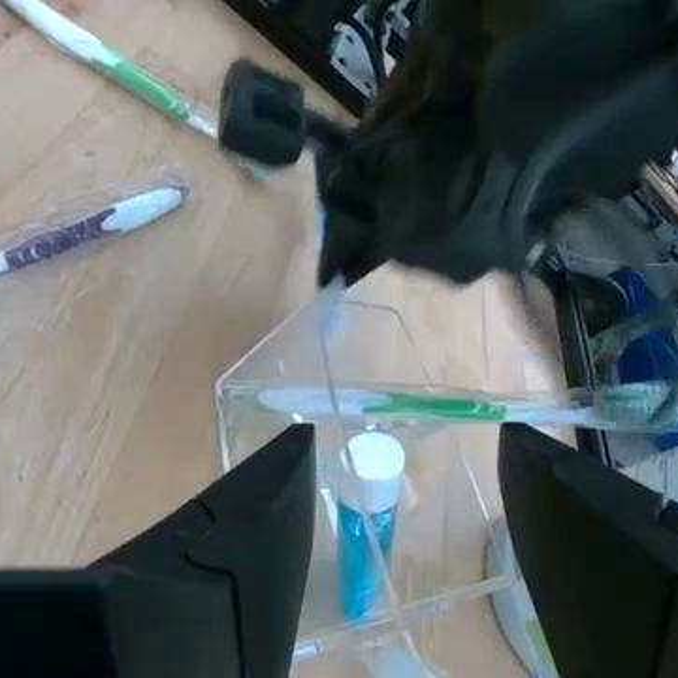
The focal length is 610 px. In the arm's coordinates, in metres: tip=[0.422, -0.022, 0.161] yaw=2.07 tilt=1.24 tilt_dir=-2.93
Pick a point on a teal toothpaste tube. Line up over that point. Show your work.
Teal toothpaste tube: pixel (364, 528)
Where the gripper would land: (68, 662)
Gap right in the picture ≈ 0.072 m
Gap up in the picture ≈ 0.047 m
Picture right, in the arm's axes = (cos(yaw), sin(yaw)) = (cos(2.07), sin(2.07)) = (-0.479, 0.878)
Picture up, in the arm's axes = (-sin(yaw), cos(yaw)) = (-0.878, -0.479)
Move = gap right × picture right + gap up × picture up = 0.072 × (-0.479, 0.878) + 0.047 × (-0.878, -0.479) = (-0.076, 0.041) m
Goal = tip + move = (0.422, -0.022) + (-0.076, 0.041) = (0.346, 0.019) m
Distance to move = √((-0.076)² + 0.041²) = 0.086 m
Already lined up (within 0.02 m)? 0.086 ≥ 0.02, so no
